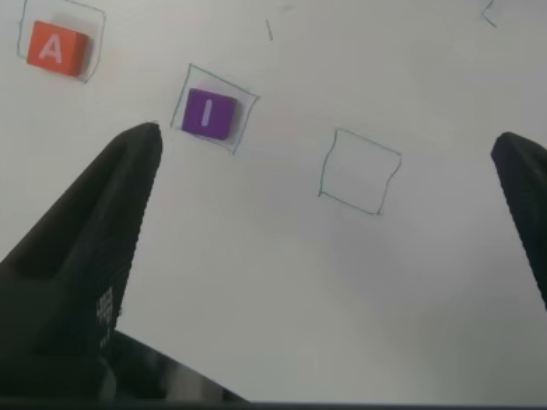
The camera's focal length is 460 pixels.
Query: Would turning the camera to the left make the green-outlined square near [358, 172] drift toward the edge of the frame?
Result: yes
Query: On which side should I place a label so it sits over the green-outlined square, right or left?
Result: right
